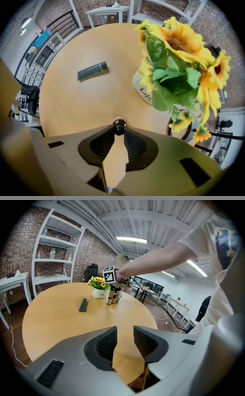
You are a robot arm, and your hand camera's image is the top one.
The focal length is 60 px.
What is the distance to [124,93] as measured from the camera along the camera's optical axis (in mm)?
185

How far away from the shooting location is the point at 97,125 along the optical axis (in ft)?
0.560

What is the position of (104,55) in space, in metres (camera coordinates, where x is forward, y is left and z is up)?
(0.201, 0.069, 0.167)

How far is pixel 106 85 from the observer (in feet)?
0.613

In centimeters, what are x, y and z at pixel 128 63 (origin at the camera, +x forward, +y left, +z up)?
(19.9, -2.5, 12.6)

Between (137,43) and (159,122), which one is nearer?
(159,122)

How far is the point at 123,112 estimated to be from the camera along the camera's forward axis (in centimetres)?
17.8

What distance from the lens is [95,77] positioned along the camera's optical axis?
0.620ft

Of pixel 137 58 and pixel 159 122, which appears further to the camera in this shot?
pixel 137 58

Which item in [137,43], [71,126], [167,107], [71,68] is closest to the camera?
[167,107]

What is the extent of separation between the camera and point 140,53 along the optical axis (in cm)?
20.7

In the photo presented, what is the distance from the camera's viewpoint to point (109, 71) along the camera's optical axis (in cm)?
19.2

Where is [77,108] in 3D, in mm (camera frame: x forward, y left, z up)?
(174, 153, -38)

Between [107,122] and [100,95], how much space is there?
0.087m

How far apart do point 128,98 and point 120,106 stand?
0.035 m

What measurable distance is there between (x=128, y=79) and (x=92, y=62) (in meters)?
0.159

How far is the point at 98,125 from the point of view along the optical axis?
0.561 ft

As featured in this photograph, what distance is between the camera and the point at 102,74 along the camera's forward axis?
0.191 metres

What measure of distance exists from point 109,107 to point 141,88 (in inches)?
4.20

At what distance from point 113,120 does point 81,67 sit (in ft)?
0.772

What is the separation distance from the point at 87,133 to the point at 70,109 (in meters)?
0.178

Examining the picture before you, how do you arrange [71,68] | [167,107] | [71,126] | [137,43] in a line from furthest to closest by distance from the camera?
[137,43]
[71,68]
[71,126]
[167,107]

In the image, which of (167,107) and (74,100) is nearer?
(167,107)
